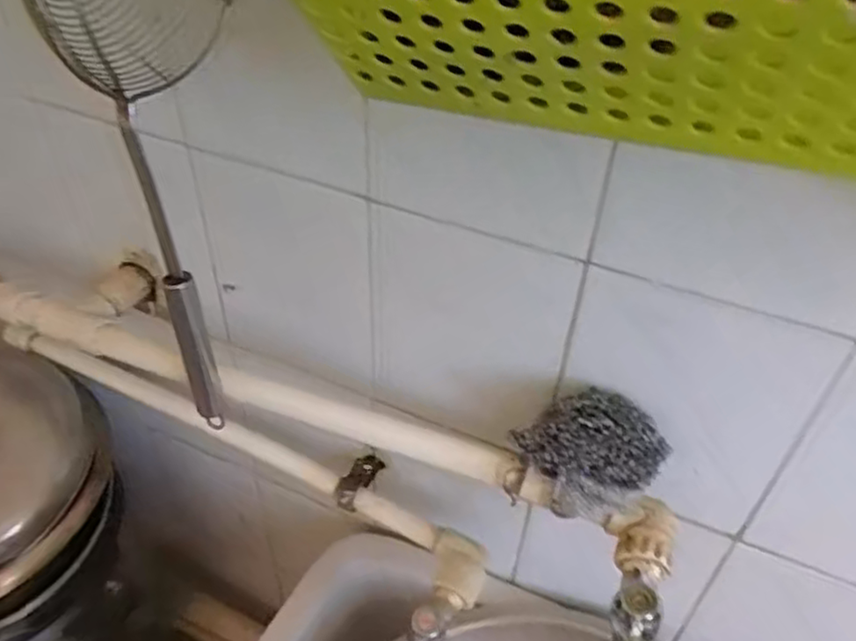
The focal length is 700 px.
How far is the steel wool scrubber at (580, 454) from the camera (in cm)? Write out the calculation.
Edge pixels: (549, 507), (660, 433)
True span ~ 8.8 cm
Span in the image = sqrt((660 - 549)**2 + (507 - 433)**2) = 133 px
Depth = focal length * true span / span in the image = 700 * 8.8 / 133 = 46.3 cm
